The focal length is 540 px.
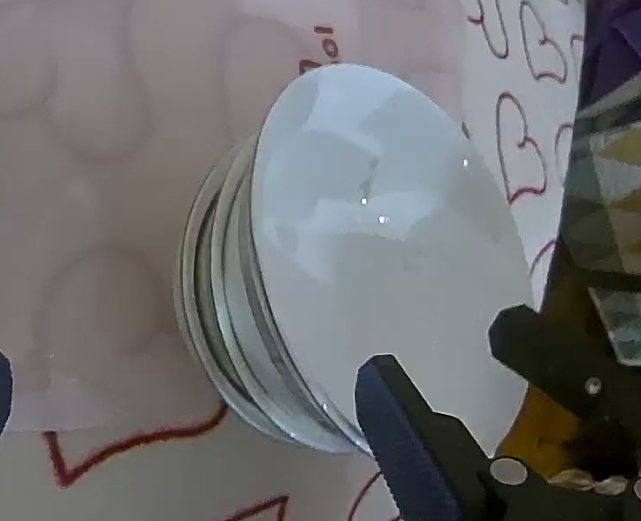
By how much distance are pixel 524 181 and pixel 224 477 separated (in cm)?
30.9

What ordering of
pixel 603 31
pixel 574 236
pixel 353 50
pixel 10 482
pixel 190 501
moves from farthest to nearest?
pixel 574 236, pixel 603 31, pixel 353 50, pixel 190 501, pixel 10 482

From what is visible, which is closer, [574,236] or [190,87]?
[190,87]

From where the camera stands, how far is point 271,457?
0.26 m

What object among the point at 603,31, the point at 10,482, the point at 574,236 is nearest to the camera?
the point at 10,482

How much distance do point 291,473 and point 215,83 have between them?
193 mm

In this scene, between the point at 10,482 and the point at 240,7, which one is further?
the point at 240,7

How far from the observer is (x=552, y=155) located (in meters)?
0.45

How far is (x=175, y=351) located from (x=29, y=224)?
82 mm

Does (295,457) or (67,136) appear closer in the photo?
(67,136)

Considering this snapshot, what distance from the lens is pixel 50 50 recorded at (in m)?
0.20

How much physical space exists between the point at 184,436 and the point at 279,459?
53 mm

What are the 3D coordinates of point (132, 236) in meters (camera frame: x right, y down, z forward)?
(-0.077, -0.010, 0.218)

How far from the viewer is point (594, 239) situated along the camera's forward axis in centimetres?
94.3

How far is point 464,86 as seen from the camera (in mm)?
370

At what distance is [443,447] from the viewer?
88mm

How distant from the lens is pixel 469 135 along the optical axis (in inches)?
14.43

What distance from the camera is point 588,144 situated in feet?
2.55

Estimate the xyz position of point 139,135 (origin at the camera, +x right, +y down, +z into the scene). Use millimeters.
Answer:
(-76, -53, 220)

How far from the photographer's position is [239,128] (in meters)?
0.25

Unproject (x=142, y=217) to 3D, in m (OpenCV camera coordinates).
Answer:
(-0.074, -0.017, 0.221)

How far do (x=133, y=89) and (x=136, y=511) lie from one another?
0.610ft

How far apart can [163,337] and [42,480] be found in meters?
0.08
